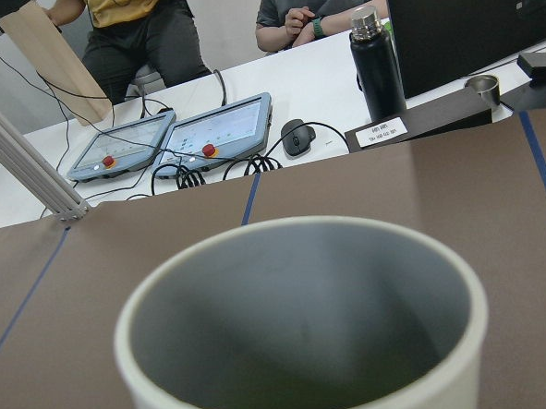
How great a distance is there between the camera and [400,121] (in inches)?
28.64

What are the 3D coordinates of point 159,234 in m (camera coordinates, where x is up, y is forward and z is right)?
(-0.051, 0.713, -0.189)

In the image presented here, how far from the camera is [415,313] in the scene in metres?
0.125

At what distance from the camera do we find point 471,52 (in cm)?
61.4

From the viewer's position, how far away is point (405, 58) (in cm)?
60.1

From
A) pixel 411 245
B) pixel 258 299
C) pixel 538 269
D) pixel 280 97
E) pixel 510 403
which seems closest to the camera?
pixel 411 245

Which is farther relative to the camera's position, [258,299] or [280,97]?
[280,97]

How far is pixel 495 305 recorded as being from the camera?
414 mm

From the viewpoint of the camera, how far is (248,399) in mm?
145

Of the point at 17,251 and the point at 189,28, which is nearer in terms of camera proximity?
the point at 17,251

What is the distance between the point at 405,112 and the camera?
0.744 m

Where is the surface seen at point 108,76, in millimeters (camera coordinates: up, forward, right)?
(512, 1711, -655)

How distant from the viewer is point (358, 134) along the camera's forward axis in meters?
0.750

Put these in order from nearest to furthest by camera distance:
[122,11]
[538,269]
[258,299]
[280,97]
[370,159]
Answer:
[258,299]
[538,269]
[370,159]
[280,97]
[122,11]

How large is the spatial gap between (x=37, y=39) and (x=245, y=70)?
2.084 feet

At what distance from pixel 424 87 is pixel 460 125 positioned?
95 mm

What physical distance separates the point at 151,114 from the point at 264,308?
4.198ft

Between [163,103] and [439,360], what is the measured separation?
1.336 m

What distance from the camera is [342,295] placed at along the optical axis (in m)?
0.142

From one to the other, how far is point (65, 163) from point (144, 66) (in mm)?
640

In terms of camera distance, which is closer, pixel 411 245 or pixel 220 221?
pixel 411 245

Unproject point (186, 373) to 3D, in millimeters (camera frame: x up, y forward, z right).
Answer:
(-49, 124, -25)

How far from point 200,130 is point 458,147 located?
67.5 centimetres
